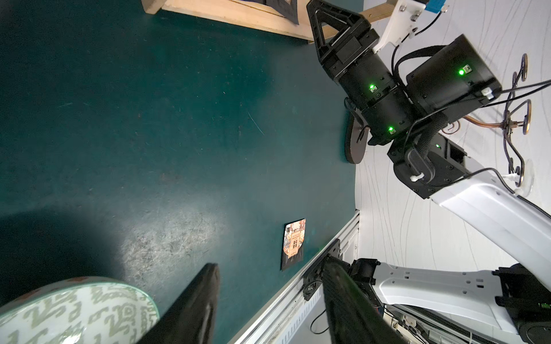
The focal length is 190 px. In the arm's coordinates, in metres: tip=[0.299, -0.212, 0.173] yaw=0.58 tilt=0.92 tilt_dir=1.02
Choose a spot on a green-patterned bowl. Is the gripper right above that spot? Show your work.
Green-patterned bowl: pixel (81, 310)
Where the gripper would land: (152, 205)
Gap right in the picture ≈ -0.060 m
Gap up in the picture ≈ -0.066 m
Picture right, in the arm's axes = (cos(yaw), sin(yaw)) = (cos(0.58), sin(0.58)) = (0.836, 0.548)
Picture up, in the arm's axes = (-sin(yaw), cos(yaw)) = (-0.548, 0.836)
Move = gap right × picture right + gap up × picture up = -0.060 × (0.836, 0.548) + (-0.066) × (-0.548, 0.836) = (-0.014, -0.088) m
Goal = tip + move = (0.299, -0.212) + (-0.014, -0.088) = (0.285, -0.300) m
Length of the move = √((-0.014)² + (-0.088)²) = 0.089 m
Lined up (within 0.02 m)? 0.089 ≥ 0.02, so no
